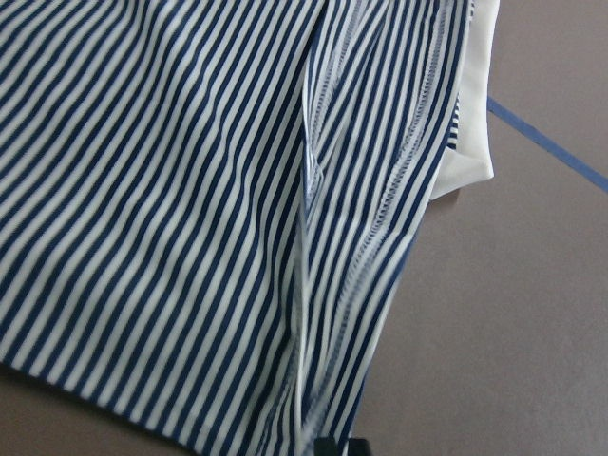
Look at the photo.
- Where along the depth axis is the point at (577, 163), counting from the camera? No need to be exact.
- 28 centimeters
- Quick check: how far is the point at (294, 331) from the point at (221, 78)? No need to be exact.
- 12 centimeters
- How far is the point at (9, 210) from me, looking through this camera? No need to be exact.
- 17 centimeters
